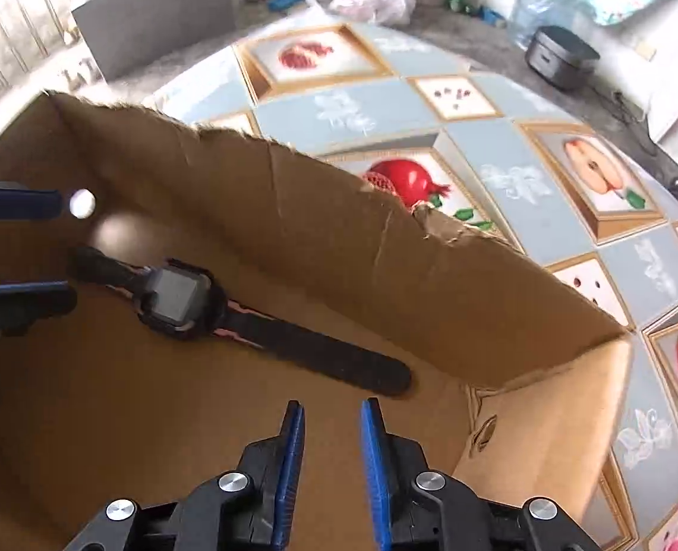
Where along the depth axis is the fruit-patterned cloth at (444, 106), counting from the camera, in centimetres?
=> Looks like 23.8 centimetres.
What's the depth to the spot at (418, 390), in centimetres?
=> Depth: 18.4 centimetres.
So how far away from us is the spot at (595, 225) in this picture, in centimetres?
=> About 20.1 centimetres.
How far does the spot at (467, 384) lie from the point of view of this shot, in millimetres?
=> 187 millimetres, roughly.
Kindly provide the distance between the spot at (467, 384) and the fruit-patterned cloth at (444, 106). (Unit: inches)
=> Approximately 7.5 inches.
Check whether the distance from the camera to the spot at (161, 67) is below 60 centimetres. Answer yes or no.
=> No
